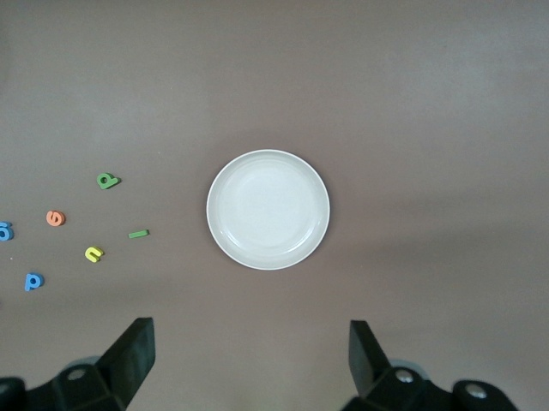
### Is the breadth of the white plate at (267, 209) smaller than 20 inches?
yes

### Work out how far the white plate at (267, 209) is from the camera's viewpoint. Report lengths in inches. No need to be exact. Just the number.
22

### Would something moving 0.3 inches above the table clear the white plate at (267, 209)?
no

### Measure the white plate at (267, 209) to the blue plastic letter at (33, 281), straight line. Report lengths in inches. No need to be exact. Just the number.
17

